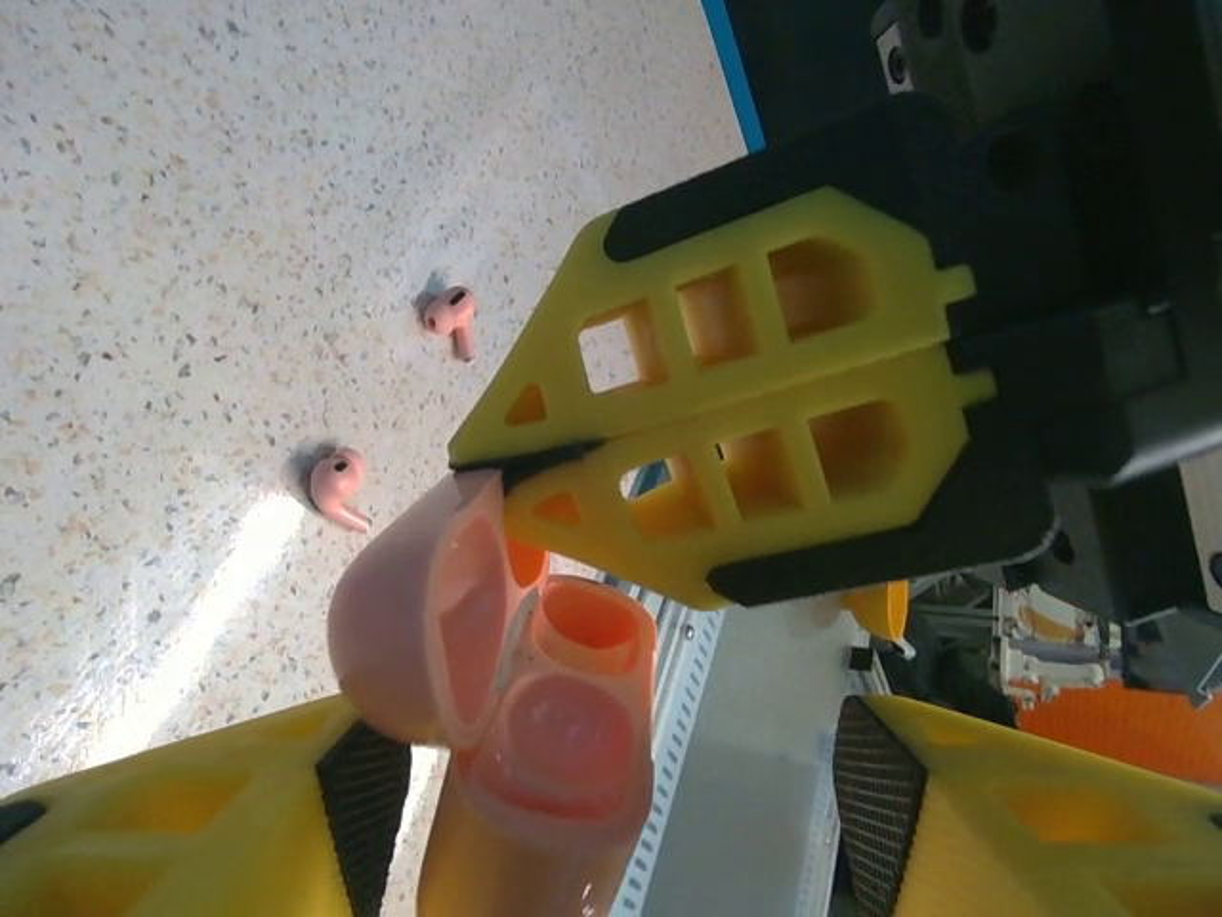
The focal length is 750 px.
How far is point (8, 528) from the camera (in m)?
0.180
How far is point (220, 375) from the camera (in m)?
0.226
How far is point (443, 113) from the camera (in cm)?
31.1
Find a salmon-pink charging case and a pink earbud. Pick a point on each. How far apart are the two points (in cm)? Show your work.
Salmon-pink charging case: at (426, 600), depth ≈ 7.0 cm
Pink earbud: at (337, 476), depth ≈ 24.8 cm
Gap across the image ≈ 7.5 cm
Depth gap = 24.8 - 7.0 = 17.8 cm
Total distance = √(gap across the image² + depth gap²) = √(7.5² + 17.8²) = 19.3 cm
